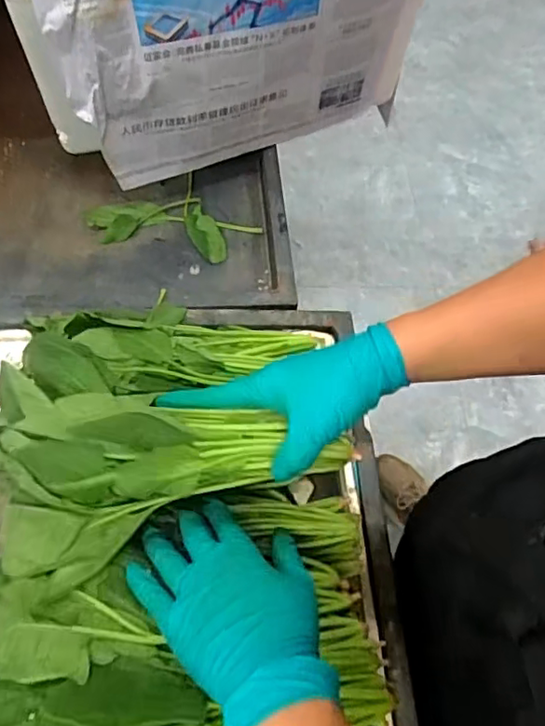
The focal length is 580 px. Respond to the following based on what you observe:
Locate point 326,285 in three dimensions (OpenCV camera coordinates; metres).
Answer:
(0.130, -0.194, 1.396)

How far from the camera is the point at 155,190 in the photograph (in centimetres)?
71.9

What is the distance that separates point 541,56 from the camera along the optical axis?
1.793 meters

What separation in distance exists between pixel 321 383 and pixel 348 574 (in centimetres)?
17.9

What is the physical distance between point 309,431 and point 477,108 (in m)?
1.594

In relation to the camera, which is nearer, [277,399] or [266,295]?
[277,399]

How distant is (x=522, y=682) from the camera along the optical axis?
1.187ft

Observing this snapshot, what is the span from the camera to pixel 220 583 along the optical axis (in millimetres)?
404

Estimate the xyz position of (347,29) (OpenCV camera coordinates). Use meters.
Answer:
(0.082, -0.364, 0.586)

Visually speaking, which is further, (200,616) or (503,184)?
(503,184)

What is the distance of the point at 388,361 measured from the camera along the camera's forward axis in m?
0.414

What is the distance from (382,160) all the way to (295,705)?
1.514 m

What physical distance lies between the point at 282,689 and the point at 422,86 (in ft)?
5.604

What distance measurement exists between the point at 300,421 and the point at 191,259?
0.336 m

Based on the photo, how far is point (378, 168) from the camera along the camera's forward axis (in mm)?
1606

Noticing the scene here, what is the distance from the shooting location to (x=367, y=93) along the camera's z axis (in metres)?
0.693

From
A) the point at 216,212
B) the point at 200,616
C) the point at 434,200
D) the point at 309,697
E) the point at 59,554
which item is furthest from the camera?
the point at 434,200

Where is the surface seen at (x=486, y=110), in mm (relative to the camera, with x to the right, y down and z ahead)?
(642, -760, 1671)

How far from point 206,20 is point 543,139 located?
1.450 metres

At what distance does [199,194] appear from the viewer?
0.729m

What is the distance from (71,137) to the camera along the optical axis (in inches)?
25.43

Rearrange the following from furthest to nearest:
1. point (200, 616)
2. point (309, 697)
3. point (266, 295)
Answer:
point (266, 295), point (200, 616), point (309, 697)

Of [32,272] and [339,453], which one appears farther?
[32,272]
